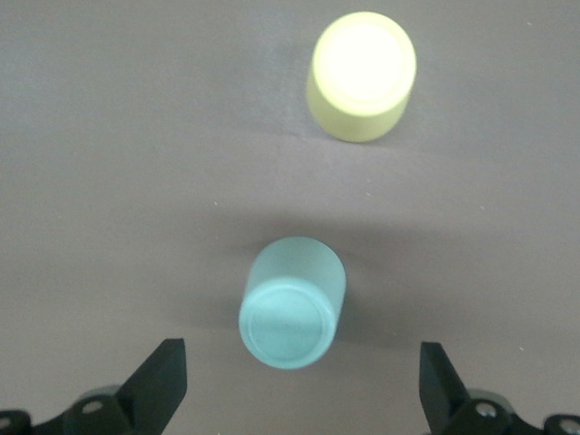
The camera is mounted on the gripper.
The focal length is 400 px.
The left-right offset of the blue cup with respect to the end effector is 10 mm to the left.
Depth-wise, along the approach, the blue cup lies in front of the fingers by 70 mm.
